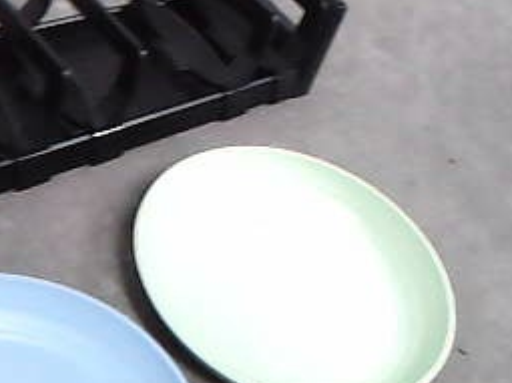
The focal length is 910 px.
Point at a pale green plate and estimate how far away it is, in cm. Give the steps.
Location: (282, 267)
Edge pixels: (159, 178), (429, 380)
Size in pixels = sqrt((429 - 159)**2 + (380 - 178)**2) = 337 px
Physical size ~ 19.9 cm
Distance = focal length * physical size / size in pixels = 910 * 19.9 / 337 = 53.7 cm
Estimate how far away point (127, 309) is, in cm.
50.7
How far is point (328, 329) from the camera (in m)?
0.54
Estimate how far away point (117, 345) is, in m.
0.47
